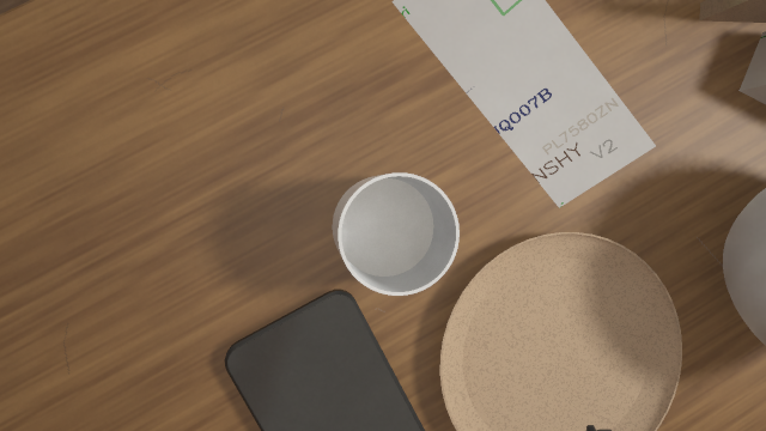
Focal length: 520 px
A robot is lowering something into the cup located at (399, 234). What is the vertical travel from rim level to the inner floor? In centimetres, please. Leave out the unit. 4.2
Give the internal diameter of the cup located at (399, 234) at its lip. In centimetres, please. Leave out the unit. 5.1
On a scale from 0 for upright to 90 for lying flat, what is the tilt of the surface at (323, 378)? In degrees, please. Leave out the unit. 90
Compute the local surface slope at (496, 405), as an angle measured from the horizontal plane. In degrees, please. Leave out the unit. 0
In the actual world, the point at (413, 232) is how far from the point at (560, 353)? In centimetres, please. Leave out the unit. 11.1
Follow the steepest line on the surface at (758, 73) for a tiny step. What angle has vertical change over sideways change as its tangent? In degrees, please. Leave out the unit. 90
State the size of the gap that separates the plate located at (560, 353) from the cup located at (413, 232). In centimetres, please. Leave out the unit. 2.6
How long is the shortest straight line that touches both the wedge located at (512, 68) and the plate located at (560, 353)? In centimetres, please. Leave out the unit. 1.6
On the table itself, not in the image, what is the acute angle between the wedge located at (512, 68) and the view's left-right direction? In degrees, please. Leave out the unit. 49
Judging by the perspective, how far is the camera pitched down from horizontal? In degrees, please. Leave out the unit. 81
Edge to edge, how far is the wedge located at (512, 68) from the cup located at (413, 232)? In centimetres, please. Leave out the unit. 5.4
